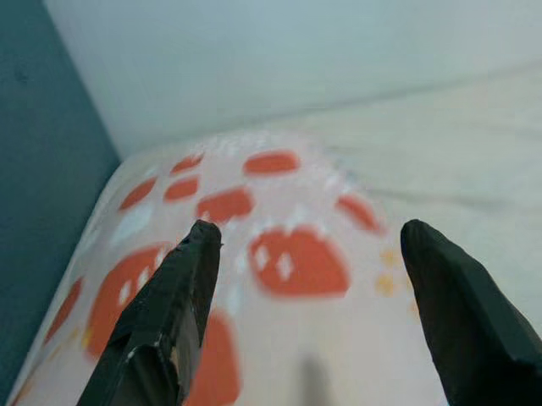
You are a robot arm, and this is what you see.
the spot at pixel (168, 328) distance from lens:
2.6 inches
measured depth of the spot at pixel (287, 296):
8.3 inches
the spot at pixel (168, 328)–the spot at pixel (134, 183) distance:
16.6 inches
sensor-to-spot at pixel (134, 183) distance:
17.8 inches
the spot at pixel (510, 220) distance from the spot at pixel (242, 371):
16.9 inches
